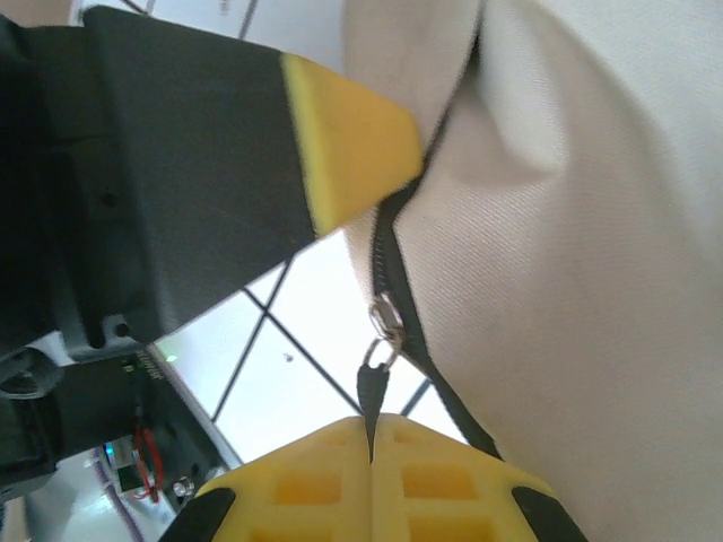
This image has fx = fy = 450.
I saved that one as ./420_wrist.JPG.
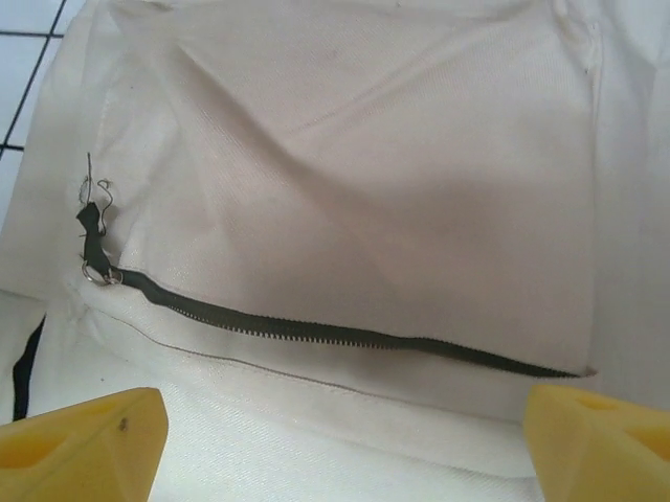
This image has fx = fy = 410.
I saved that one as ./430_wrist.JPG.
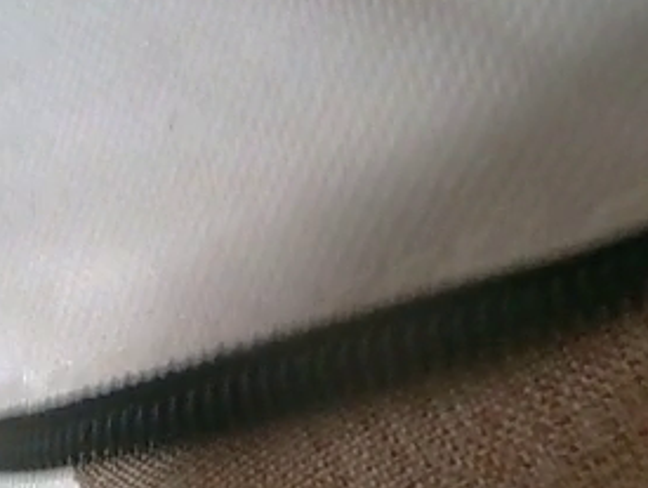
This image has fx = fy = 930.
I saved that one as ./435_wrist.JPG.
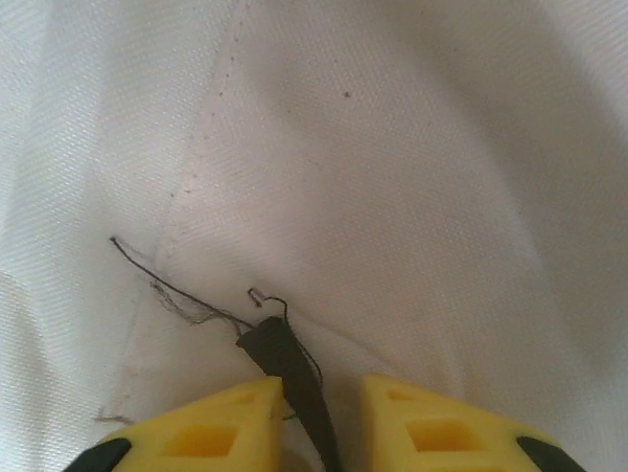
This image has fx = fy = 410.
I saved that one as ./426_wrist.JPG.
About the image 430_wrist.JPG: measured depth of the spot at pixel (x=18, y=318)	10 in
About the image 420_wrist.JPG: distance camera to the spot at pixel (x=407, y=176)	4 in
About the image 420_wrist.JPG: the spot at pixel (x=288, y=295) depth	10 in
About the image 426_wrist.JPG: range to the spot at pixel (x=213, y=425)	3 in
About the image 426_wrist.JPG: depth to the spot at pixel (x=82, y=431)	4 in
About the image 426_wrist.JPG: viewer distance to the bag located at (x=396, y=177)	4 in
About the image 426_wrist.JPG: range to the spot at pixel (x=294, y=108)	3 in
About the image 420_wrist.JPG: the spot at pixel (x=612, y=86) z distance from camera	6 in
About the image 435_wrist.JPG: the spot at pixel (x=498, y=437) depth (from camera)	3 in
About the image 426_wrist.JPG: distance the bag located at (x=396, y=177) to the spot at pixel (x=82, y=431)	4 in
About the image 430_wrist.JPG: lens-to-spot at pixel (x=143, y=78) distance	8 in
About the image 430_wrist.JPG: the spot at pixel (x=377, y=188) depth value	6 in
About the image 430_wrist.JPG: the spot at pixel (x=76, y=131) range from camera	10 in
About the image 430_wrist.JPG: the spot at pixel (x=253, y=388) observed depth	7 in
